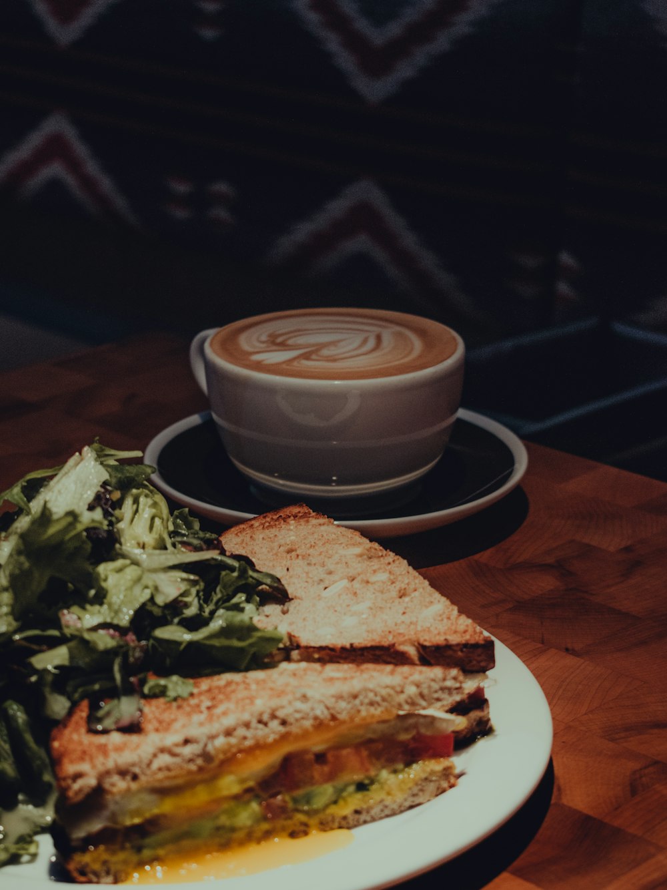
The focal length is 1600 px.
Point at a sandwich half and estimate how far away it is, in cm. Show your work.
Location: (253, 762)
Edges: (58, 812), (474, 694)
Apparent span = √((474 - 58)² + (812 - 694)²) = 432 px
True span ≈ 12.8 cm
Depth = focal length · true span / apparent span = 1600 · 12.8 / 432 = 47.4 cm
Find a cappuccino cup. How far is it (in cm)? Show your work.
Location: (332, 398)
Edges: (204, 390), (457, 401)
Apparent span = √((457 - 204)² + (401 - 390)²) = 253 px
True span ≈ 10.2 cm
Depth = focal length · true span / apparent span = 1600 · 10.2 / 253 = 64.5 cm
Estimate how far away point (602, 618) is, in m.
0.586
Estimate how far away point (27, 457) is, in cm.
72.6
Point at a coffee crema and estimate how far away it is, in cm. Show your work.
Location: (335, 342)
Edges: (211, 342), (456, 342)
Apparent span = 456 - 211 = 245 px
True span ≈ 10.4 cm
Depth = focal length · true span / apparent span = 1600 · 10.4 / 245 = 67.9 cm
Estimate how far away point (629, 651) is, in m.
0.562
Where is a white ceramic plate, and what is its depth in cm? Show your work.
Location: (432, 505)
Edges: (152, 478), (520, 478)
Apparent span = 520 - 152 = 368 px
True span ≈ 15.4 cm
Depth = focal length · true span / apparent span = 1600 · 15.4 / 368 = 67.0 cm
